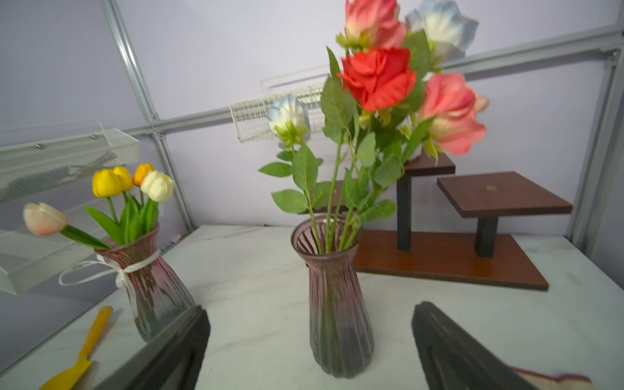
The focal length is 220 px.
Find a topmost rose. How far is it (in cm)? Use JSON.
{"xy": [371, 20], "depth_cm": 24.7}
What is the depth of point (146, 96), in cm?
77.5
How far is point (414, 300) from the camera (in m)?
0.43
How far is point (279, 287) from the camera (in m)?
0.52
